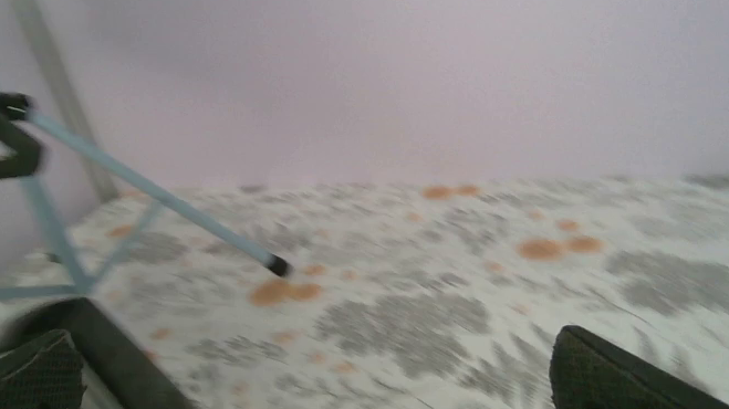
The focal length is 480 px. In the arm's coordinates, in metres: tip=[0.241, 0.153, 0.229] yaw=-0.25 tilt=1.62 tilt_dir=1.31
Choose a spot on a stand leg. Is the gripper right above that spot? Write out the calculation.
Stand leg: at (159, 198)
Going straight down, the gripper lands: below the image
Error right in the image: about -0.191 m
Error up in the image: about 0.367 m
Image right, in the arm's axes = (cos(yaw), sin(yaw)) = (cos(-0.25), sin(-0.25)) = (0.969, -0.247)
Image up, in the arm's axes = (-sin(yaw), cos(yaw)) = (0.247, 0.969)
Move = error right * image right + error up * image up = -0.191 * (0.969, -0.247) + 0.367 * (0.247, 0.969) = (-0.094, 0.403) m
Goal = tip + move = (0.241, 0.153) + (-0.094, 0.403) = (0.147, 0.556) m
Length of the move = sqrt((-0.094)^2 + 0.403^2) = 0.414 m
Lined up (within 0.02 m)? 0.414 >= 0.02, so no
